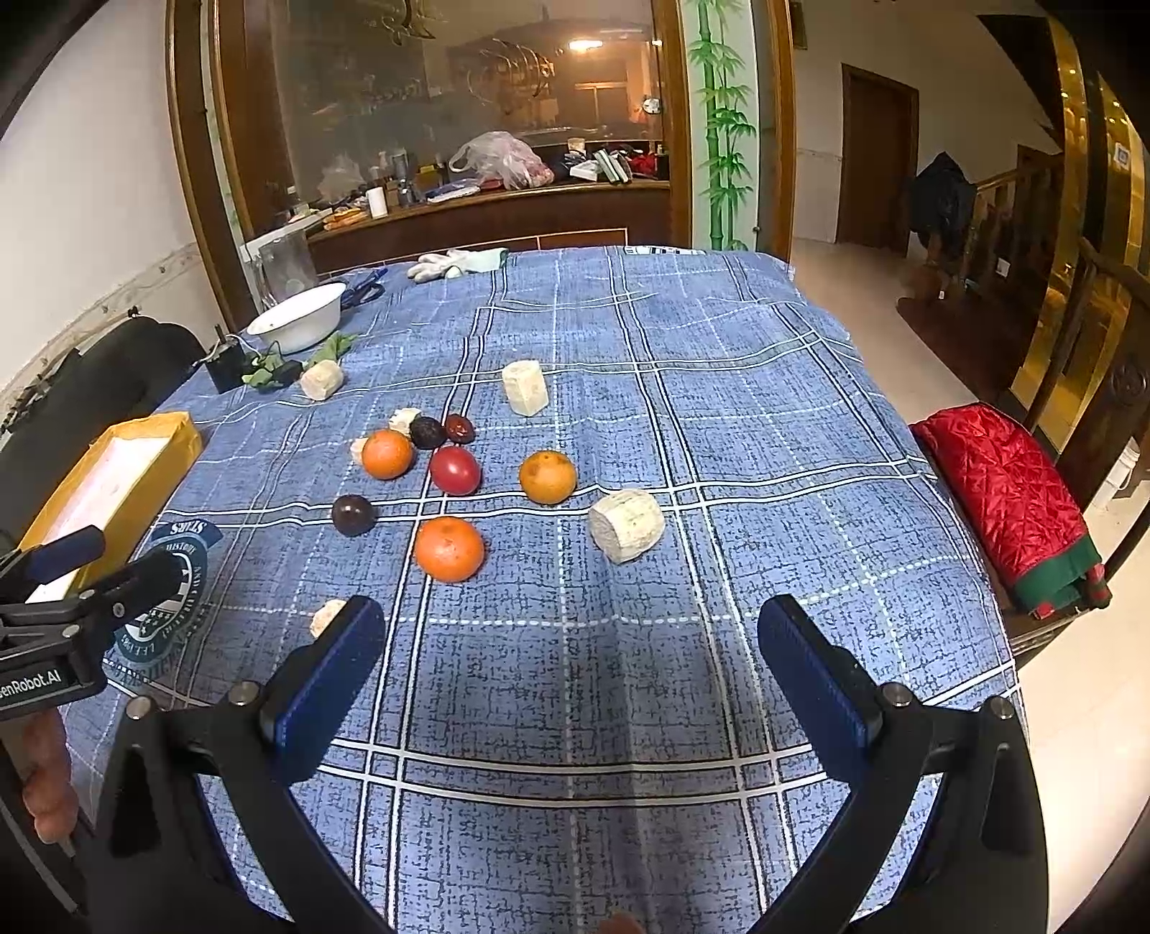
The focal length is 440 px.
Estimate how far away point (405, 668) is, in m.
0.170
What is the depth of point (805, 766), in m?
0.120
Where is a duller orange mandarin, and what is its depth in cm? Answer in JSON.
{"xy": [548, 476], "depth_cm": 22.3}
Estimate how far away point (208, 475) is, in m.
0.289
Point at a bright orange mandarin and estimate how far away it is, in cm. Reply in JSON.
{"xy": [387, 455], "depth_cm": 25.2}
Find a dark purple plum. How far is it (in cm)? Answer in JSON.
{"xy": [354, 514], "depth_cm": 22.4}
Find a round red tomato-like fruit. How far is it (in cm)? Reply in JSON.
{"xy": [455, 469], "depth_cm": 23.6}
